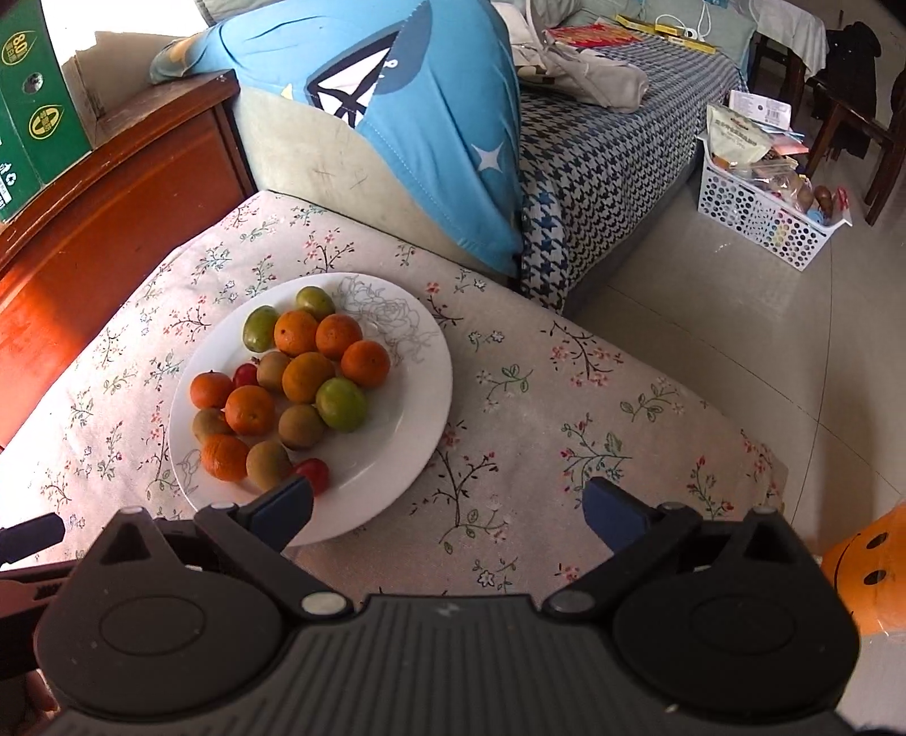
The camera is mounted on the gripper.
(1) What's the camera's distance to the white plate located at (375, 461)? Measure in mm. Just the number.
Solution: 236
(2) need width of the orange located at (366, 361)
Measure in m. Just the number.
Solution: 0.030
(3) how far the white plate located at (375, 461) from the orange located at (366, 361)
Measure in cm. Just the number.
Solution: 5.9
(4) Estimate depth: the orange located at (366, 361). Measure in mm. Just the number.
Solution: 249
